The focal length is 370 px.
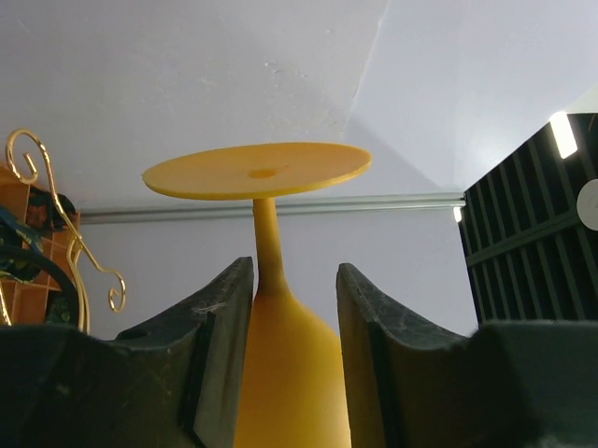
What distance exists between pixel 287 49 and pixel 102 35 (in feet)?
0.637

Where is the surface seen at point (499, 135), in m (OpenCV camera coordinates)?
(0.354, -0.159, 0.642)

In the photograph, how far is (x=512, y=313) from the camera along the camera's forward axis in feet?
8.409

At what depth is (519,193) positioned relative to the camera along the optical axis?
8.105 ft

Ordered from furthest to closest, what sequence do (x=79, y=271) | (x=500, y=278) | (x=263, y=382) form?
(x=500, y=278) → (x=79, y=271) → (x=263, y=382)

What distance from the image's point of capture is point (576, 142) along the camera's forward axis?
2.098 meters

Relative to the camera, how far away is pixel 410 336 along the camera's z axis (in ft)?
0.243

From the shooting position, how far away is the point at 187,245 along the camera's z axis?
0.836 m

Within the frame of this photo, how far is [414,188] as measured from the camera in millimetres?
845

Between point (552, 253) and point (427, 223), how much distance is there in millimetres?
1895

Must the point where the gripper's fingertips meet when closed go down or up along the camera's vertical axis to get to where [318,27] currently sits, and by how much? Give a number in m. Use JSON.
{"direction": "up", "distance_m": 0.229}

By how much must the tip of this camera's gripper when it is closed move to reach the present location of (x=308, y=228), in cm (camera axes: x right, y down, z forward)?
(2.5, -1.1, 71.7)

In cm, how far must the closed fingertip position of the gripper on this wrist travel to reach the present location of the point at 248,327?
3.2

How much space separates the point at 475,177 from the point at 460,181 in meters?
0.032

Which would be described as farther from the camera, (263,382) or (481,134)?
(481,134)

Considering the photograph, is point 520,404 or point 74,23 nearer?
point 520,404

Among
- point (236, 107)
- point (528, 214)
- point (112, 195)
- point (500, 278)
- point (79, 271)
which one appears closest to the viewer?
point (236, 107)

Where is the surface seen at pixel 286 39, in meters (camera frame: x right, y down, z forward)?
(-0.014, -0.205, 0.401)

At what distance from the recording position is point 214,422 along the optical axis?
80mm

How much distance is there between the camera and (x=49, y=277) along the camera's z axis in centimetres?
65.6

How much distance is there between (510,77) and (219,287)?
0.540 meters

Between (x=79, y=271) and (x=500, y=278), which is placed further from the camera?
(x=500, y=278)

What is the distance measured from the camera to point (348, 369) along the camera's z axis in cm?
10.5

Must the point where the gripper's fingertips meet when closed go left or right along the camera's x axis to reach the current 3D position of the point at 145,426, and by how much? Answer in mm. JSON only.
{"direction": "left", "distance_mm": 20}

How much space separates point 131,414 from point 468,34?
1.617ft

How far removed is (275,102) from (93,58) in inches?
8.66

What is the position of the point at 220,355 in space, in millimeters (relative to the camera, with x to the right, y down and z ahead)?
(-18, 30, 84)
